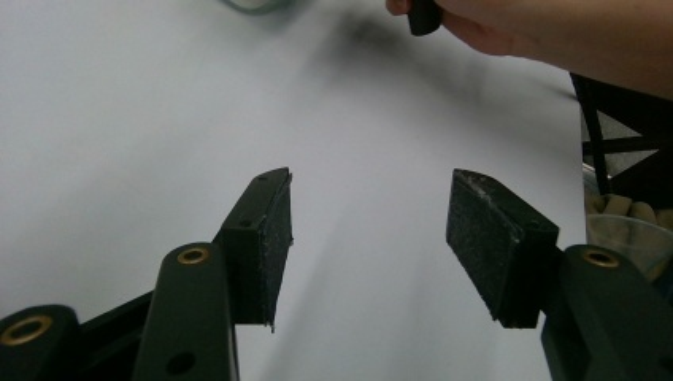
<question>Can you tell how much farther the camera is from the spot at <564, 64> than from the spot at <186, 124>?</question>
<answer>Roughly 1.4 in.</answer>
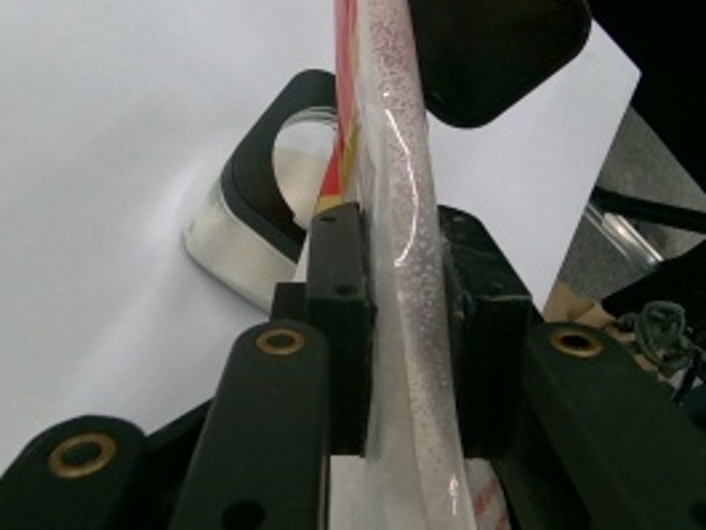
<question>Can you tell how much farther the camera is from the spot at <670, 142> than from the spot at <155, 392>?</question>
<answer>Roughly 42.8 in.</answer>
